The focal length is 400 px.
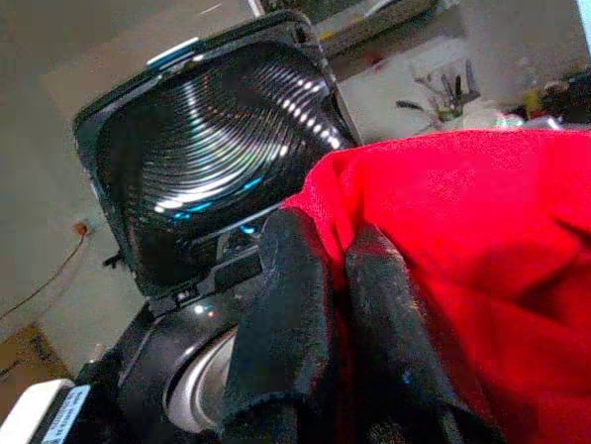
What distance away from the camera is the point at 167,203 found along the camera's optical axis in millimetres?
691

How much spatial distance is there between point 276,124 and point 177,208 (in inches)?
8.75

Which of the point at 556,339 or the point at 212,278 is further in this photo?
the point at 212,278

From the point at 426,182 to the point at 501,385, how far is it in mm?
44

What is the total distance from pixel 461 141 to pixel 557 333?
0.149 feet

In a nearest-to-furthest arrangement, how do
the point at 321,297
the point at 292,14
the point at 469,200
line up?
the point at 321,297 → the point at 469,200 → the point at 292,14

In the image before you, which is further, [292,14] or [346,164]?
[292,14]

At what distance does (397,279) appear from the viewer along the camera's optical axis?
6.8cm

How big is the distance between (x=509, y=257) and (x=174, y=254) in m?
0.681

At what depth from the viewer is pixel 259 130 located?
66.1 cm

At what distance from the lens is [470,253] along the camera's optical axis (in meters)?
0.085

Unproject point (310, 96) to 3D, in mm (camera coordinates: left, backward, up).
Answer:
(-24, -637, 200)

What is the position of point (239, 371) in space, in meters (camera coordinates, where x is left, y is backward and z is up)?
(0.008, -0.058, -0.021)

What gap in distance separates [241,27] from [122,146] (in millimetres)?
277

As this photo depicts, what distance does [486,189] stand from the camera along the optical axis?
3.39 inches

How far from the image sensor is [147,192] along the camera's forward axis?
687 millimetres

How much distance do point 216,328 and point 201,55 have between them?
1.417ft

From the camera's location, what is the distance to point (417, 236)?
0.286ft

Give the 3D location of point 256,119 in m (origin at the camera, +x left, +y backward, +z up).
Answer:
(0.063, -0.658, 0.169)

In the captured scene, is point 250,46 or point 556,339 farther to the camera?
point 250,46

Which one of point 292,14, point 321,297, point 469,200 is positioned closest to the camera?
point 321,297

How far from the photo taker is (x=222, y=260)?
0.711 meters

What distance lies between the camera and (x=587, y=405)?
7.3 cm
